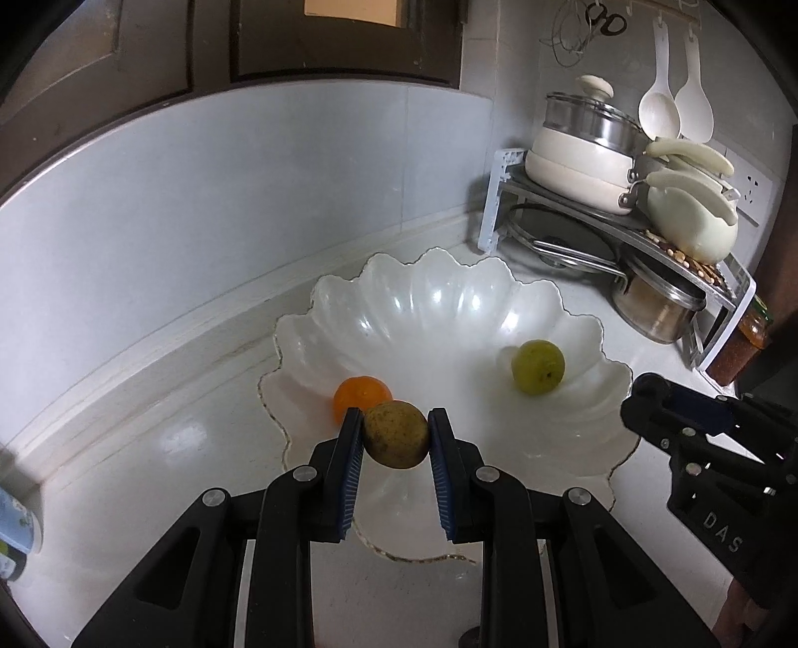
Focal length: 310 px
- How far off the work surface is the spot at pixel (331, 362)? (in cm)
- Its height is 2.9 cm.
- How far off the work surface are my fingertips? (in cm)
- I'd estimate 10.4 cm.
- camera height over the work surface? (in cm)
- It's 22.0 cm up.
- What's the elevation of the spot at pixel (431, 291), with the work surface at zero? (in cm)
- It's 4.2 cm up.
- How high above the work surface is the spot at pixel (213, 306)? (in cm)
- Its height is 5.6 cm.
